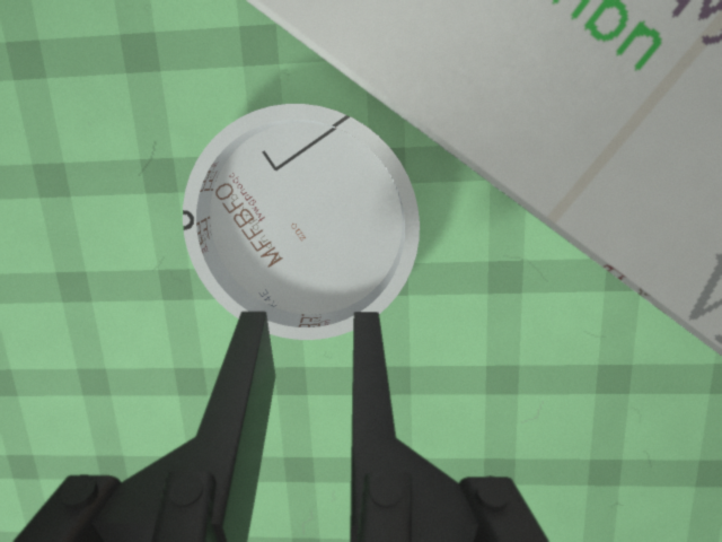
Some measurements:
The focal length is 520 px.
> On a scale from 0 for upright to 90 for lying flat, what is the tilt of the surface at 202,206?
6°
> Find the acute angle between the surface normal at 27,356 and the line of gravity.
0°
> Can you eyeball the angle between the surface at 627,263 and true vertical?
90°
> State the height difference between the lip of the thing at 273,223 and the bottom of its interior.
0.008 m
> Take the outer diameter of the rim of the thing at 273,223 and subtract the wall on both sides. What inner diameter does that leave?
0.054 m
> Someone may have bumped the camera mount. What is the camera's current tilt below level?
73°
